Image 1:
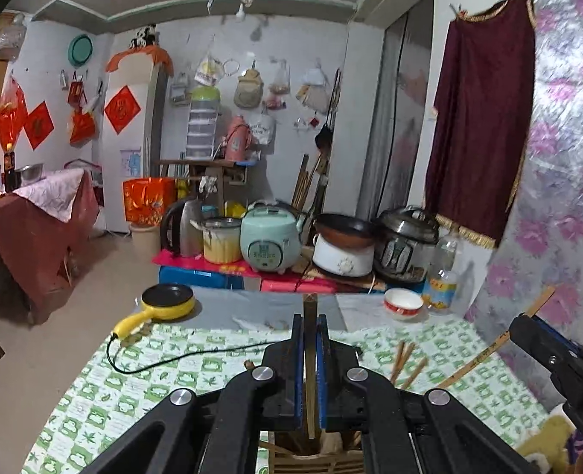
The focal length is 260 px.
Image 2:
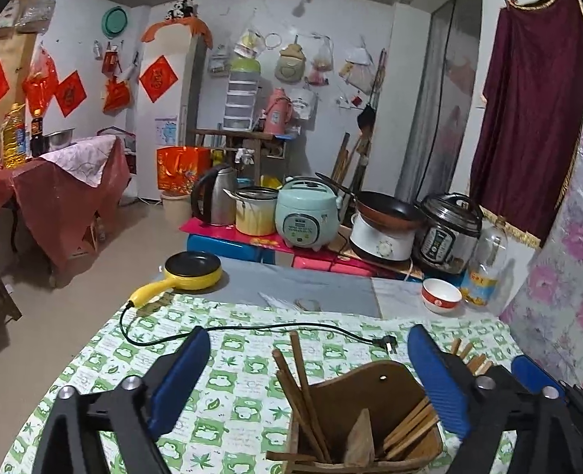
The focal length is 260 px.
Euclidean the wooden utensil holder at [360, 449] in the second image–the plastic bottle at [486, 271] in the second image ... 65.4 cm
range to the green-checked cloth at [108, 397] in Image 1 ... 31.2 cm
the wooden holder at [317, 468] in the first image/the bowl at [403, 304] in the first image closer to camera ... the wooden holder
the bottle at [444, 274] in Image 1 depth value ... 70.4 cm
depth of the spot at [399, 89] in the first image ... 194.2 cm
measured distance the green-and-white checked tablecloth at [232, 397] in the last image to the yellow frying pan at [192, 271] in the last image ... 34.7 cm
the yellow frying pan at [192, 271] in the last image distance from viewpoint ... 60.2 cm
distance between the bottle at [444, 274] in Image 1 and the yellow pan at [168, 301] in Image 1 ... 79.8 cm
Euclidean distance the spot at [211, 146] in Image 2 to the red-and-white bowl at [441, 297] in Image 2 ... 202.4 cm
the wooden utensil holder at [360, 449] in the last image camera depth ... 17.6 cm
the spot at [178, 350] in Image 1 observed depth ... 48.1 cm
